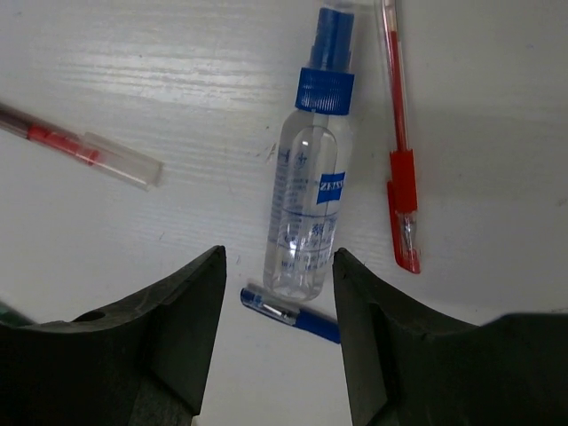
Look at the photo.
So how far away from us is the blue pen at (306, 319) in this picture?

approx. 20.4 centimeters

How far does the camera sit from the spot at pixel (364, 44)?

approx. 14.8 centimeters

Is the spot at pixel (475, 307) or is the bottle at (311, 186) the farther one from the camera?

the spot at pixel (475, 307)

Taking depth into account, what's the distance between the bottle at (311, 186) and the blue pen at (306, 319)?

approx. 9.4 centimeters

Camera distance of the red pen at (397, 152)?

approx. 15.9 centimeters

Would you say the spot at pixel (72, 334) is behind the spot at pixel (315, 336), depth-wise, from the camera's view?

nope

